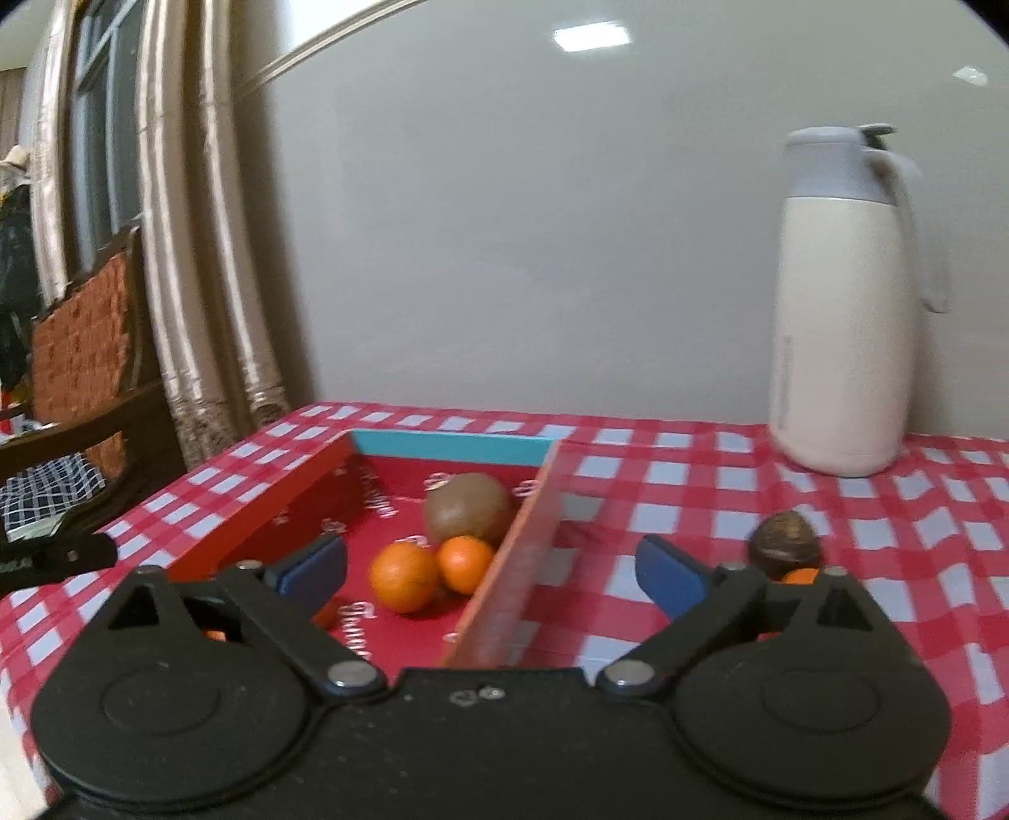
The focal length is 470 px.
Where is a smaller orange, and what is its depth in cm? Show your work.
Pixel: (465, 563)
Opposite edges: (448, 588), (474, 536)
Size in pixels = sqrt((474 - 448)**2 + (588 - 536)**2) = 58 px
Real size ~ 3.1 cm
Distance = focal length * real size / size in pixels = 470 * 3.1 / 58 = 25.1 cm
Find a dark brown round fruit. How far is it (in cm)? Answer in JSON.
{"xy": [786, 544], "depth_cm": 20.7}
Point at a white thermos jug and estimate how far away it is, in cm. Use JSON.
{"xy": [842, 303], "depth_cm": 24.1}
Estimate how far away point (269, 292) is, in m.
0.653
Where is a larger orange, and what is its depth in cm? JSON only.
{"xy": [404, 578], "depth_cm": 22.0}
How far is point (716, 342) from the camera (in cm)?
41.1
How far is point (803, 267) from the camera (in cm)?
26.1
